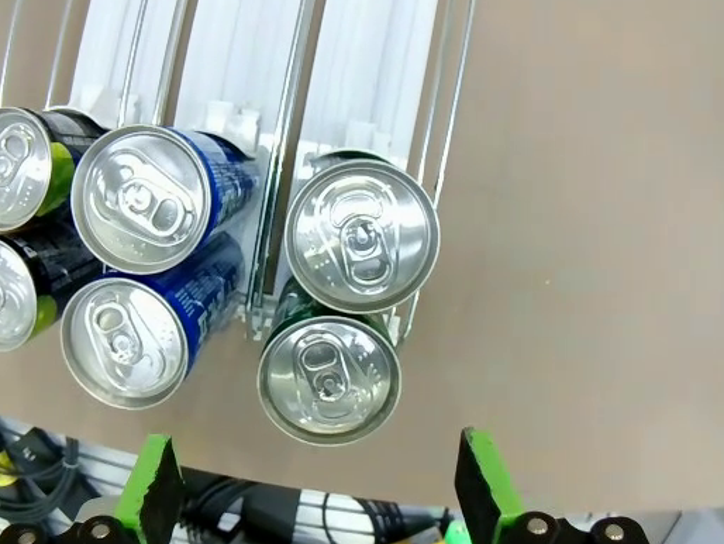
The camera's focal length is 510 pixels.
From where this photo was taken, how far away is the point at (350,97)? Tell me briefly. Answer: From the lens, the point at (350,97) is about 11.3 in away.
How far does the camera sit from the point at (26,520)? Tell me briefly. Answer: Relative to the camera, the point at (26,520) sits at a depth of 18.2 in.
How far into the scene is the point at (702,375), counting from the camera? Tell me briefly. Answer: The point at (702,375) has a depth from the camera of 14.0 in.
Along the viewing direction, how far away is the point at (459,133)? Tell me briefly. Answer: The estimated depth of the point at (459,133) from the camera is 11.9 in.
